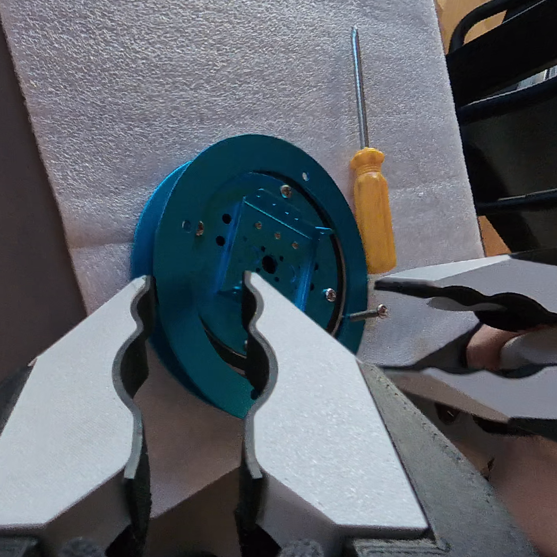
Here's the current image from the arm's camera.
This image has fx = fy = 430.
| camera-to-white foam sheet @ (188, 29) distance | 7.8 inches. |
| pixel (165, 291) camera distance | 6.0 inches. |
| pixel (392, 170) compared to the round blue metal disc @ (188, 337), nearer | The round blue metal disc @ (188, 337). |
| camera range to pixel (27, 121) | 5.7 inches. |
